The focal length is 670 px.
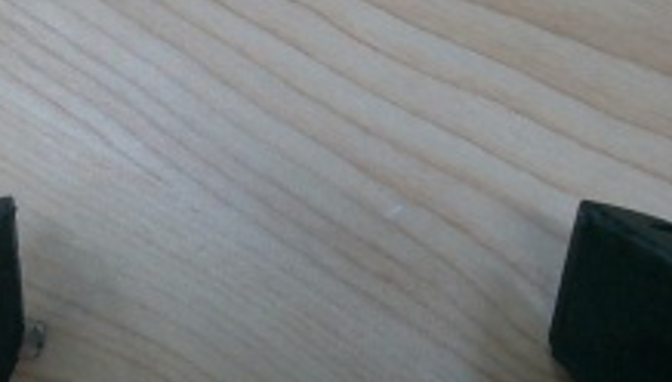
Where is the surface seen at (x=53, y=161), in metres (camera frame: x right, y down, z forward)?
(-0.049, -0.005, 0.110)

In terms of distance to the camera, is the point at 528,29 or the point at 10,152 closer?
the point at 10,152

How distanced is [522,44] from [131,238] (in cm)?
8.3

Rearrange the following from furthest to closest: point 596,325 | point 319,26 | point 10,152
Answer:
point 319,26 → point 10,152 → point 596,325

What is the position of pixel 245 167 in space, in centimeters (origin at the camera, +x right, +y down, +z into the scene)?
(-1.6, -0.4, 11.5)

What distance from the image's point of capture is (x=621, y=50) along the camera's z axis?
0.455 feet

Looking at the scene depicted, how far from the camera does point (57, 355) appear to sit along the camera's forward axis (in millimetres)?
95

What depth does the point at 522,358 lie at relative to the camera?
0.346ft

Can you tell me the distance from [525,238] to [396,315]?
0.086 ft

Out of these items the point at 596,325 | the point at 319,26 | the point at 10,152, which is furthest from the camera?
the point at 319,26

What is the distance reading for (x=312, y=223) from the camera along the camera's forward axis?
0.11 m

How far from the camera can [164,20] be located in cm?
12.8

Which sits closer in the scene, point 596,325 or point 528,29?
point 596,325

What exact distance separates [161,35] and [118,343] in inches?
2.39

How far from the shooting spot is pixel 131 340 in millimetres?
97

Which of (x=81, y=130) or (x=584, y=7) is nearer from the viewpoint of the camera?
(x=81, y=130)

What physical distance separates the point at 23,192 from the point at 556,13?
10.7 cm

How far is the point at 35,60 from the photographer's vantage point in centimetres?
12.0

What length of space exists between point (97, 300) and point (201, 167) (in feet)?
0.10

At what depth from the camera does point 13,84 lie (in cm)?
11.6

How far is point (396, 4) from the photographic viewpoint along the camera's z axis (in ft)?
0.45

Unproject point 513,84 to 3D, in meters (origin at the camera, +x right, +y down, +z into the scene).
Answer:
(0.032, -0.020, 0.131)

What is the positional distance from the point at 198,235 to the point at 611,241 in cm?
5.9
